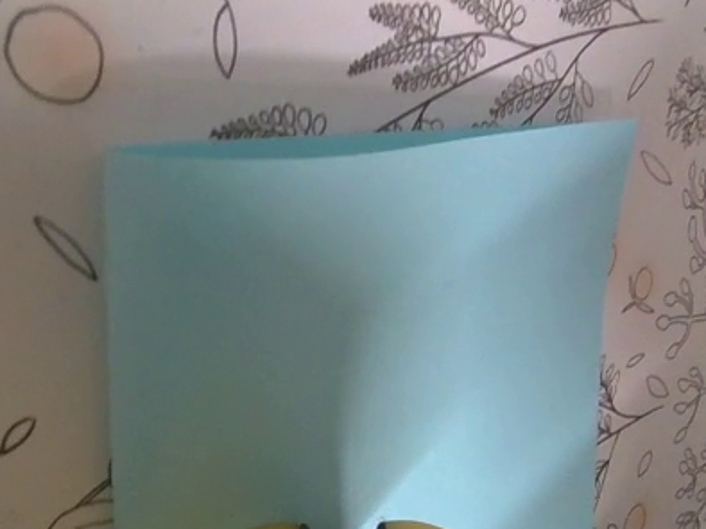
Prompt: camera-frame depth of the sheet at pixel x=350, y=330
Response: 0.093 meters

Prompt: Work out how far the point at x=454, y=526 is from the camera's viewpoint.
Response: 0.114 meters

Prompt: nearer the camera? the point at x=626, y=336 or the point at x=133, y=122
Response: the point at x=133, y=122

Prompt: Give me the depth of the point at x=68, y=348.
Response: 0.070 meters

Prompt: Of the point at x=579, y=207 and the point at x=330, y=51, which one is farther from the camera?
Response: the point at x=579, y=207

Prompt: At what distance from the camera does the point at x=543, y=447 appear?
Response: 0.126 meters

